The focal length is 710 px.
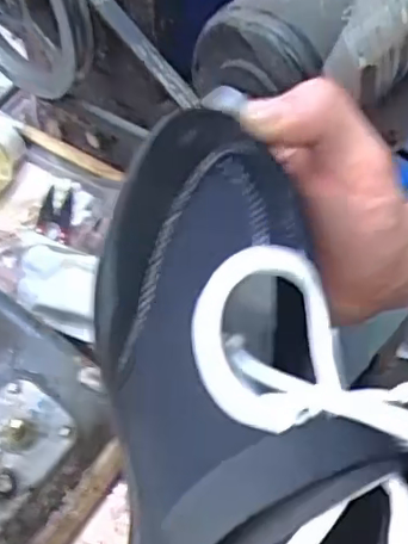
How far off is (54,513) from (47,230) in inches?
7.88

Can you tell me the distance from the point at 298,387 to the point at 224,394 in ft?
0.080

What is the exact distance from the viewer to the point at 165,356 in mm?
235

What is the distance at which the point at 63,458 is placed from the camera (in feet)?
1.212

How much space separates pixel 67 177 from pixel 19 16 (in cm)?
13.4

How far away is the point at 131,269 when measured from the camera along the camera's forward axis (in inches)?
9.43

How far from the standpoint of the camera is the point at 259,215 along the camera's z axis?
248 mm

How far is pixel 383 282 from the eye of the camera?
315 millimetres

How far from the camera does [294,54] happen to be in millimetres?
361

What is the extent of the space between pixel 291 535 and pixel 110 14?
0.261 m

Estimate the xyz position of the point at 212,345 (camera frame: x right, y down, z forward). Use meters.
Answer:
(0.003, 0.023, 0.221)

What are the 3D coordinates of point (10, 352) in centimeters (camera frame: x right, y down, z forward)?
(-10.6, 4.4, 38.6)

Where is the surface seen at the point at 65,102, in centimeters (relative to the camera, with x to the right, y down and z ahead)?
(-8.2, -9.8, 43.5)

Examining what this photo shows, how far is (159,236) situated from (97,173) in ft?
0.982

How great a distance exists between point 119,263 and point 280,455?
85mm

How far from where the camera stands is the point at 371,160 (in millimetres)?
280

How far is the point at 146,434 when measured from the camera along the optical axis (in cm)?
23.4

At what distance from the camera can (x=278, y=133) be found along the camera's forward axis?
0.859ft
